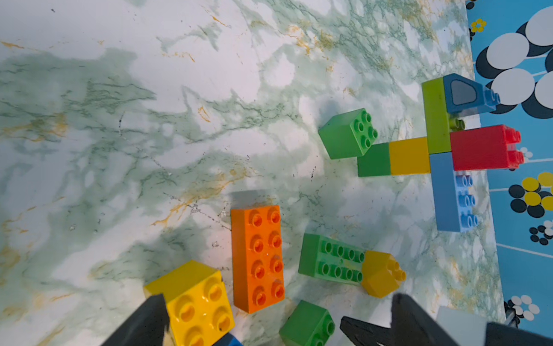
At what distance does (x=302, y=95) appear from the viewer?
272 mm

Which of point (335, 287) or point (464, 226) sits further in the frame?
point (335, 287)

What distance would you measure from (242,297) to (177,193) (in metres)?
0.080

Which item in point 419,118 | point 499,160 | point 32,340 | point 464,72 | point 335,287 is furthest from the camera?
point 464,72

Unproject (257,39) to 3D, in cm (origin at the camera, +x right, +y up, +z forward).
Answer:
(-1.6, 10.8, 24.0)

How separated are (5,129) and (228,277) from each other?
5.99 inches

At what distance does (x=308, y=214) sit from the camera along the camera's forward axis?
26.8 centimetres

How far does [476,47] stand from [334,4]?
570 mm

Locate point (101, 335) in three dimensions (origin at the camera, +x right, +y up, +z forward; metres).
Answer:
(-0.094, -0.081, 0.161)

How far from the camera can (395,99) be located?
0.391 metres

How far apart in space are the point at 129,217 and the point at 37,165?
2.03 inches

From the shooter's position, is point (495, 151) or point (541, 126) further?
point (541, 126)

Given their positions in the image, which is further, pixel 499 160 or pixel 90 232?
pixel 499 160

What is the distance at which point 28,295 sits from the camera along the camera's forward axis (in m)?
0.142

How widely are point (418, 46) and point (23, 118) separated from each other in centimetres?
50.1

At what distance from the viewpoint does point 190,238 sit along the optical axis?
195 mm

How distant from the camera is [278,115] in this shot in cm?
25.0

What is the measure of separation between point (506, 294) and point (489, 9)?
0.612 m

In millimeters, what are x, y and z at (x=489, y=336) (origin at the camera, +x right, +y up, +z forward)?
(94, -67, 134)

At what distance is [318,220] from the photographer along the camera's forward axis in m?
0.276

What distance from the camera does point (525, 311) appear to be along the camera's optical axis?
0.642 metres

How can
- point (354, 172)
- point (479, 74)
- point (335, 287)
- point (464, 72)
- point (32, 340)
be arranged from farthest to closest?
point (479, 74) > point (464, 72) > point (354, 172) > point (335, 287) > point (32, 340)

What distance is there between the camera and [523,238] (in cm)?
63.6
